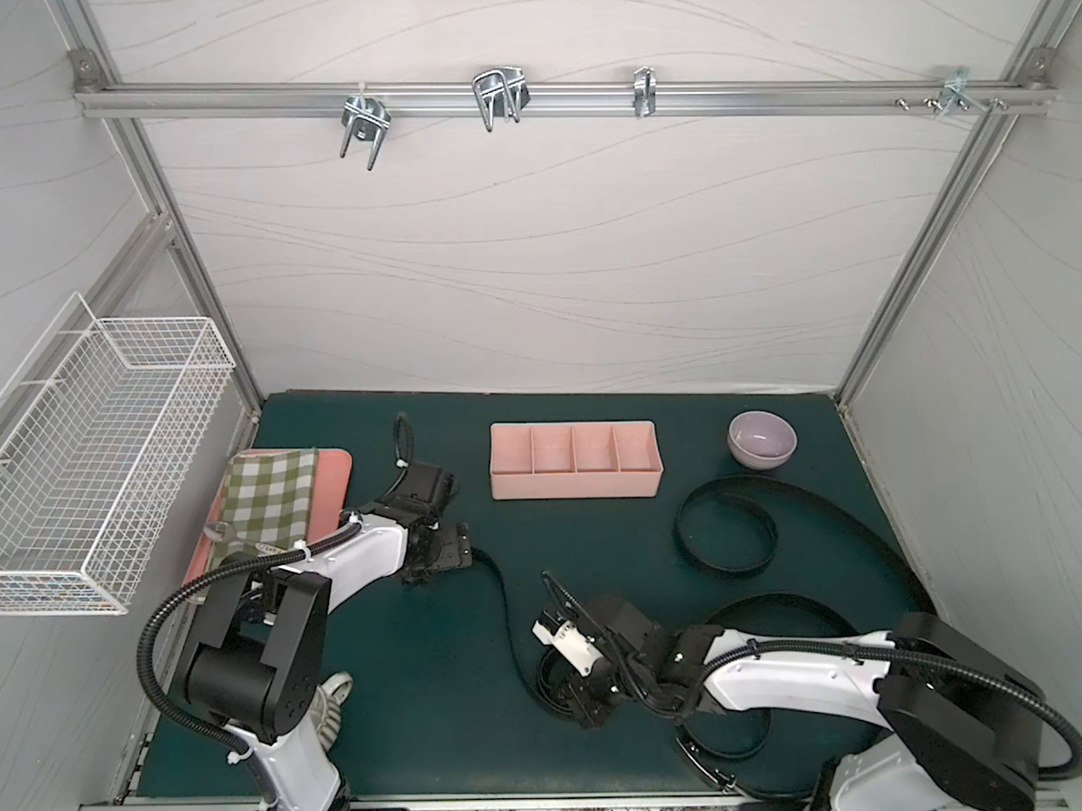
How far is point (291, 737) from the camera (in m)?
0.499
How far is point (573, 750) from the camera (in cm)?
81.4
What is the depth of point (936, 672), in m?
0.511
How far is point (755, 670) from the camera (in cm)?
57.5
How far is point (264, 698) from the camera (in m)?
0.473
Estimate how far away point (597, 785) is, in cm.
79.7
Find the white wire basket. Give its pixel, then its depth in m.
(65, 487), 0.701 m
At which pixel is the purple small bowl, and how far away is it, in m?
(765, 439), 1.135 m
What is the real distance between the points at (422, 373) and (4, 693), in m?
0.771
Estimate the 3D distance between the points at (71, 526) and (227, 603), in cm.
31.0
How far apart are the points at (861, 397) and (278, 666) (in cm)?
118.1
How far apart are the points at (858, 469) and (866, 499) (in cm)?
6.7
